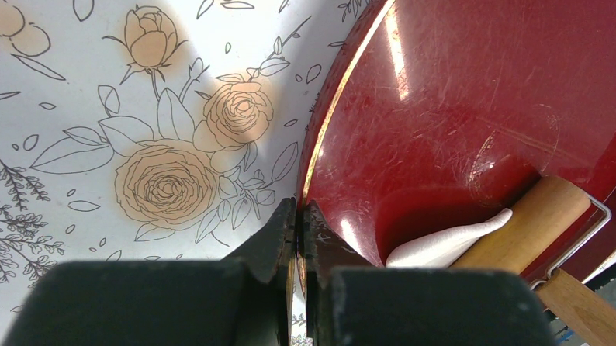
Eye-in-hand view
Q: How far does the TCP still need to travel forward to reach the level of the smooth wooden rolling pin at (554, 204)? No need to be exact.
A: 3 centimetres
